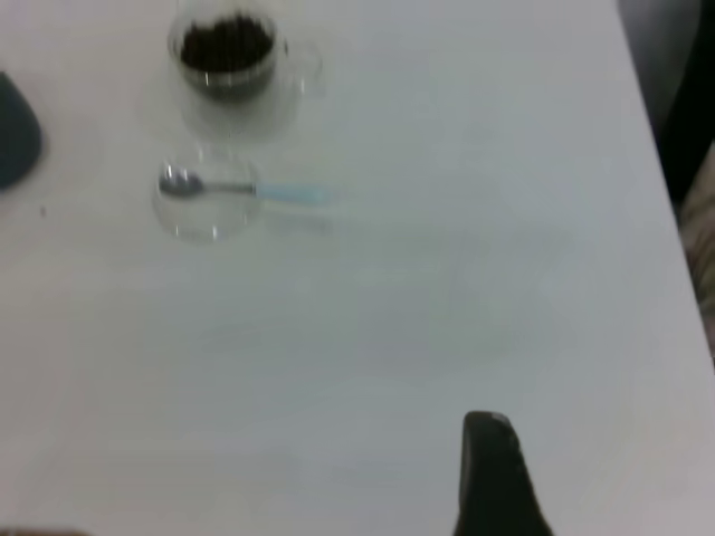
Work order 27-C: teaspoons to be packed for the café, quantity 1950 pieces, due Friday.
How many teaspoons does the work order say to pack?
1950 pieces
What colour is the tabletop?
The tabletop is white.
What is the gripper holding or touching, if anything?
Nothing that can be seen
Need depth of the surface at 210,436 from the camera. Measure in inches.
The depth is 18.3 inches.
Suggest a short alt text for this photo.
A spoon on a small clear dish and a clear cup of dark contents sit on a white tabletop.
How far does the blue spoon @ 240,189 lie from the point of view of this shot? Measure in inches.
The blue spoon @ 240,189 sits about 22.0 inches away.
